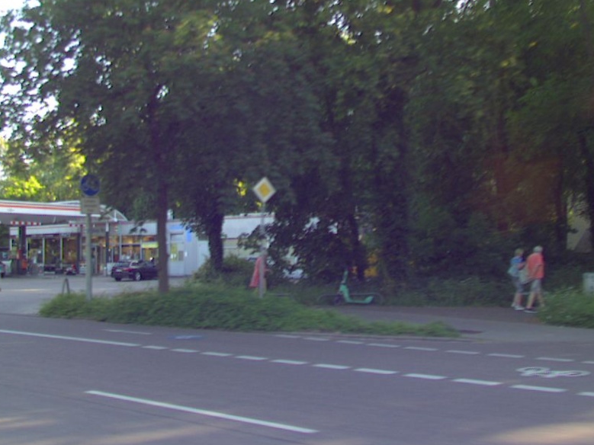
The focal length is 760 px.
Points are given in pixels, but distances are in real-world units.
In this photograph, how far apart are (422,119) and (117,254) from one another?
38408 millimetres

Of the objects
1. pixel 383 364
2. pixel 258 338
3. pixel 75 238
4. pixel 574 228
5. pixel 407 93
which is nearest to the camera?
pixel 383 364

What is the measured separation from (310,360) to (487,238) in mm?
15858

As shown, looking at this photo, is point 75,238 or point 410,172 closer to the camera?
point 410,172

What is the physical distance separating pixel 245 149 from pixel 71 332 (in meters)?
7.45

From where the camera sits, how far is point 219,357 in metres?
11.0

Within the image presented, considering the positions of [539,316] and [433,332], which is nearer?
[433,332]

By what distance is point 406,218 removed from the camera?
24.0 metres

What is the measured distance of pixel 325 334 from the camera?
14.6 metres

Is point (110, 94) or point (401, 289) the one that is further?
point (401, 289)

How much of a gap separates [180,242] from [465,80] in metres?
38.6

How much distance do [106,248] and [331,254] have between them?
46.3 metres

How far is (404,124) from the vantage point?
23482 mm

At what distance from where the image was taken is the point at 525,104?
1366 inches

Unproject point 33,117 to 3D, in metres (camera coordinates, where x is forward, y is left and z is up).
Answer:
(17.74, 6.33, 2.46)

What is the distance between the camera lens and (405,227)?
2378 centimetres

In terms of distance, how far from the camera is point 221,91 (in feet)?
54.2

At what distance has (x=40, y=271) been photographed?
5408 cm

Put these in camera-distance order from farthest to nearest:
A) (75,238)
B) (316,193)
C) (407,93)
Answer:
(75,238), (316,193), (407,93)

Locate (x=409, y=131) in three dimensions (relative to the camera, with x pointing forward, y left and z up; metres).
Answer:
(23.34, -3.27, 2.64)

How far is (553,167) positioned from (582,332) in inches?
804

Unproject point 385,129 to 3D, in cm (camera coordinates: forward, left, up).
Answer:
(2332, -258, 268)

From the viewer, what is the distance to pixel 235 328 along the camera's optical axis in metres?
15.4
